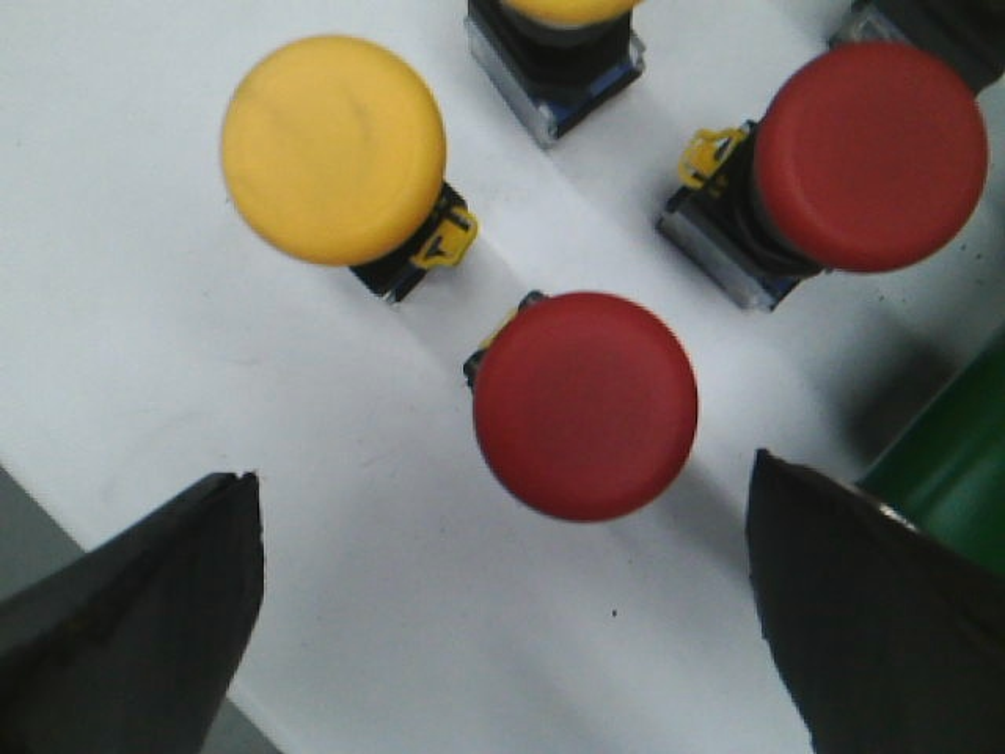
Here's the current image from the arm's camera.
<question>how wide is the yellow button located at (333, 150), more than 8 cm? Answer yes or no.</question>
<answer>No.</answer>
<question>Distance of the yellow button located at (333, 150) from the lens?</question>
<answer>12.9 cm.</answer>
